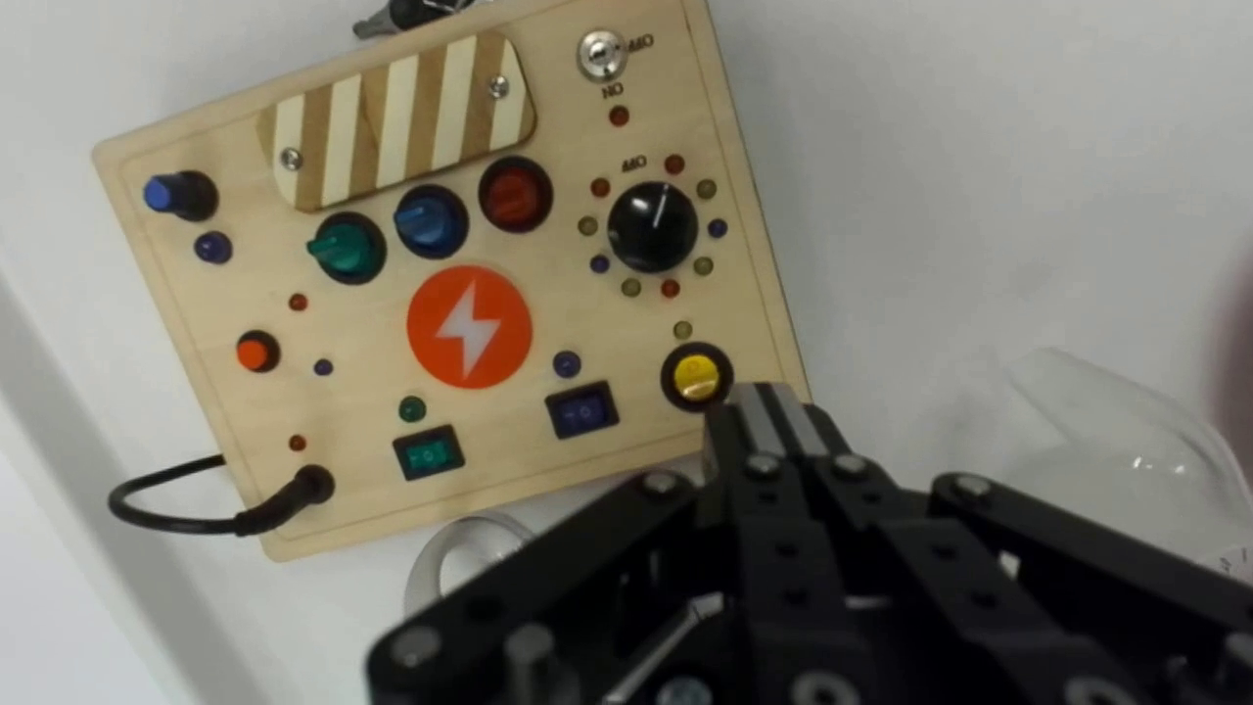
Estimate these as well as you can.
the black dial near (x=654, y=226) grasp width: 0.03m
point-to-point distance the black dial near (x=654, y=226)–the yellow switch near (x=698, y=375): 0.05m
